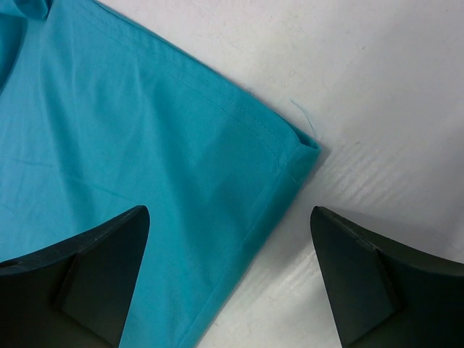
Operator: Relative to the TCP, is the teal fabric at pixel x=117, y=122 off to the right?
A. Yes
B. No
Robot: B. No
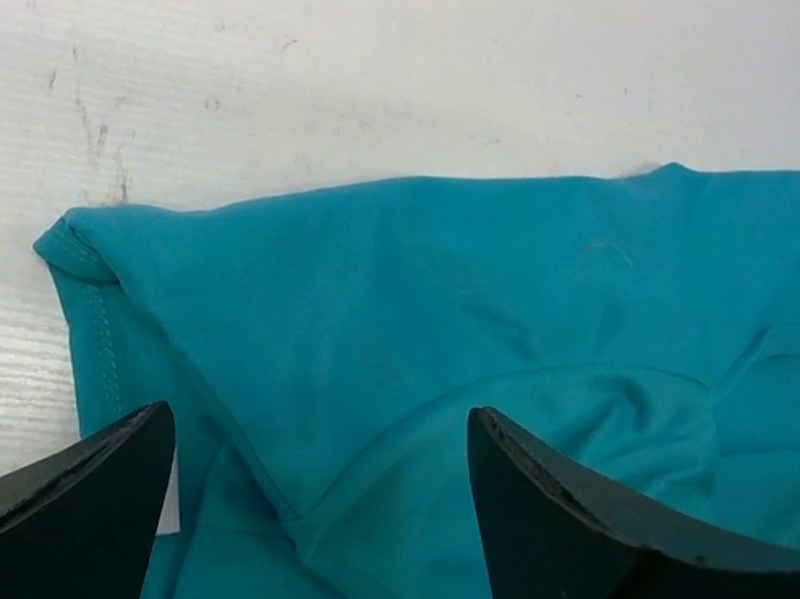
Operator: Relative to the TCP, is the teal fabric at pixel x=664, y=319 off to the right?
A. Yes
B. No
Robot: A. Yes
